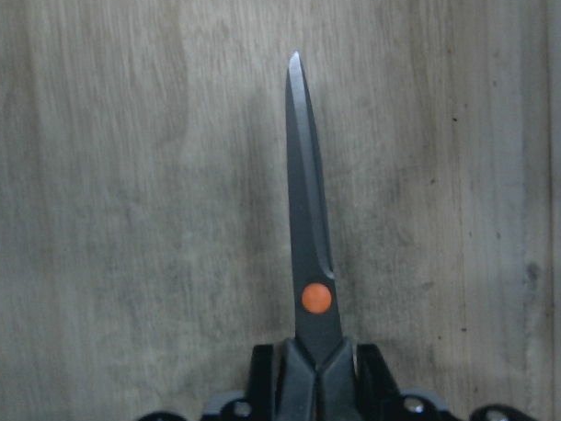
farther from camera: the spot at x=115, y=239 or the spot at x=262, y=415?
the spot at x=115, y=239
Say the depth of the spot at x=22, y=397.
0.156 m
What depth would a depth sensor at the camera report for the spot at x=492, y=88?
0.149 m
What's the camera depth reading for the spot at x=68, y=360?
0.157 m
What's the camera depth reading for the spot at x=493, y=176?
0.152 m
